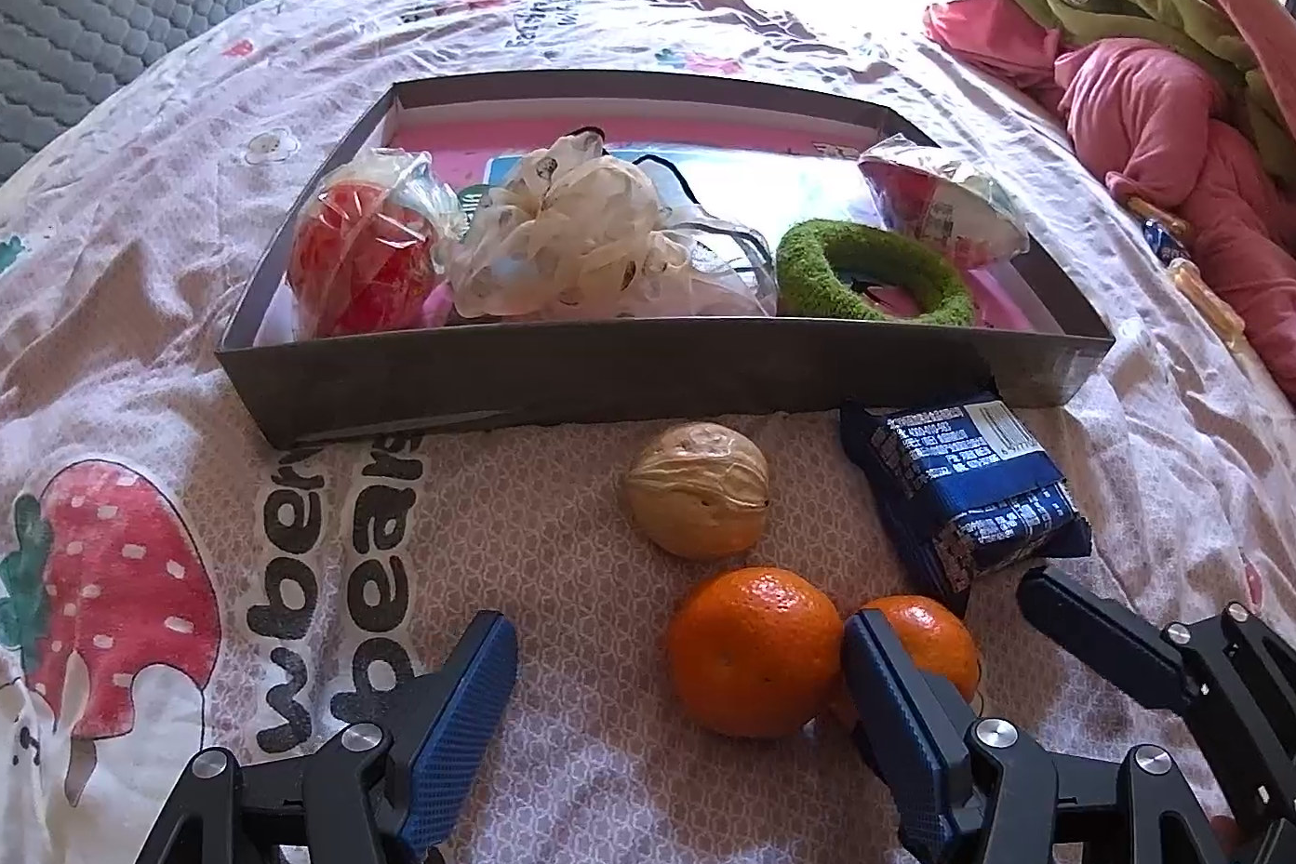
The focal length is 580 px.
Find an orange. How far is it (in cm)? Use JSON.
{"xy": [753, 639], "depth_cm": 11.1}
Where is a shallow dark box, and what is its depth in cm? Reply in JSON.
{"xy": [489, 375], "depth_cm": 13.8}
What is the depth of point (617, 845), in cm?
10.3
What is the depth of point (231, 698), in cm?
9.6
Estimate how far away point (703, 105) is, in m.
0.287
